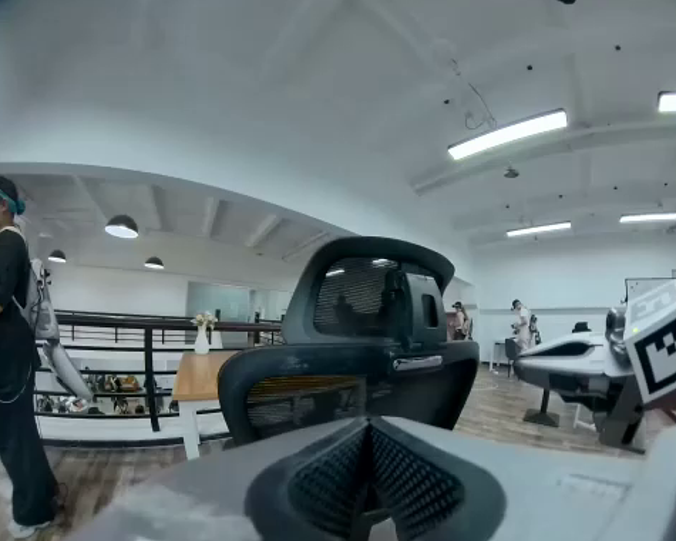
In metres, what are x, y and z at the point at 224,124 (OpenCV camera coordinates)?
(-1.118, -1.451, 1.858)

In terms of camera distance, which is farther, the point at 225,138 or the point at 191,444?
the point at 225,138

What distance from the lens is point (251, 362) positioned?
0.236m

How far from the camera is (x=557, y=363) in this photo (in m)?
0.132

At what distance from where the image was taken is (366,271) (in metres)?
0.333

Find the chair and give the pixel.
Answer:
[357, 343]

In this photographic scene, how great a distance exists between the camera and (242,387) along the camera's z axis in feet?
0.738

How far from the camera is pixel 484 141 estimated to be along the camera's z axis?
1.522 m

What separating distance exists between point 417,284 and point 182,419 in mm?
919

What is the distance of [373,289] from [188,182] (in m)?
2.138

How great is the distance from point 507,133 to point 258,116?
2.301 meters

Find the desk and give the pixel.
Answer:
(195,375)

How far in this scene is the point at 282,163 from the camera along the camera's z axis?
222.7 centimetres

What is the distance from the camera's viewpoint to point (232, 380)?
227mm

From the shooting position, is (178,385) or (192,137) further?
(192,137)

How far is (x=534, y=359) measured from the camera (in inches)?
6.09

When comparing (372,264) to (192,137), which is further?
(192,137)

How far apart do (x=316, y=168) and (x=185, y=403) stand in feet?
8.215

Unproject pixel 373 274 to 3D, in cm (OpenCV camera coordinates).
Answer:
(5.5, 0.5, 33.1)
